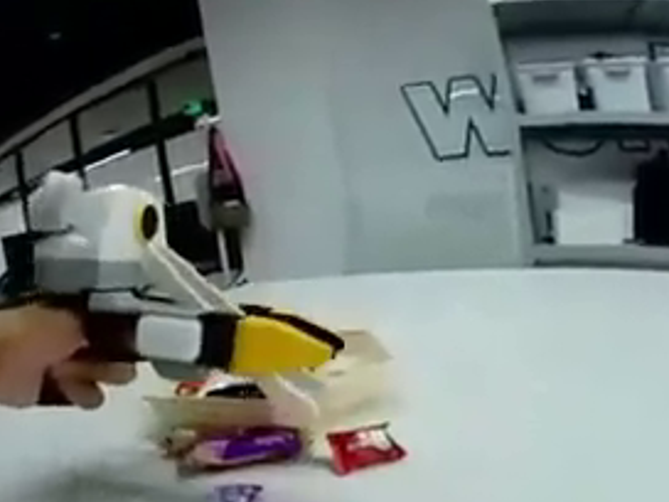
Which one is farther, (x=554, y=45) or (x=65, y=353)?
(x=554, y=45)

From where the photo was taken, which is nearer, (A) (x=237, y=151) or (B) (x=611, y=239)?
(B) (x=611, y=239)

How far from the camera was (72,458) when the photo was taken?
330 mm

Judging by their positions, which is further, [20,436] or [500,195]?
[500,195]

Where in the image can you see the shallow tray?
[355,362]

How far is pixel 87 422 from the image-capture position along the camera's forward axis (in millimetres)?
410

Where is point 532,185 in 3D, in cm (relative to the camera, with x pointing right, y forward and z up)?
(100.6, 249.8, 37.4)

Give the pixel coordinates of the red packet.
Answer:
(365,446)

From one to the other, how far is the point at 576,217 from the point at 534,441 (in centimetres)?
201.5

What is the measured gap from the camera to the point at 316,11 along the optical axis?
106.55 inches

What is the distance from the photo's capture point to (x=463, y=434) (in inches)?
12.65

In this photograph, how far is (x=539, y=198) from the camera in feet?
8.01

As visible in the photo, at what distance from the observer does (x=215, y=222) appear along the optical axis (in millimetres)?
2771

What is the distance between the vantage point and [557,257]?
6.784ft

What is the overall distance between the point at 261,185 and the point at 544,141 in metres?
1.54

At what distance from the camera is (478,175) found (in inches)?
104.36

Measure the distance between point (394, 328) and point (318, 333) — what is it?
0.37 metres

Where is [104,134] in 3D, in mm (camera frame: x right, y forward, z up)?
(-1815, 3919, 1055)

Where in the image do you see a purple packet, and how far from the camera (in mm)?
[247,444], 296 mm

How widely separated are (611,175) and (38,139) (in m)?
4.49
